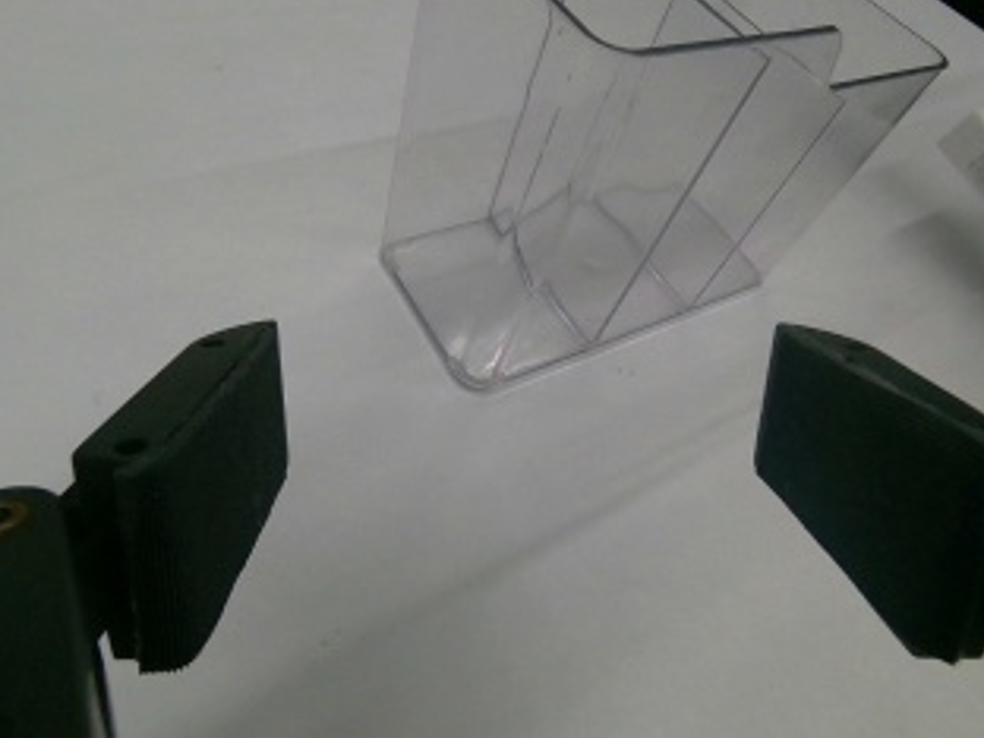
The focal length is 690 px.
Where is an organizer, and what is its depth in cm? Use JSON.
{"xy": [644, 118], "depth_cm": 12.3}
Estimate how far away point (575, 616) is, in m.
0.159
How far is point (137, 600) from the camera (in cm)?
7.0
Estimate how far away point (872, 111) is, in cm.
17.1
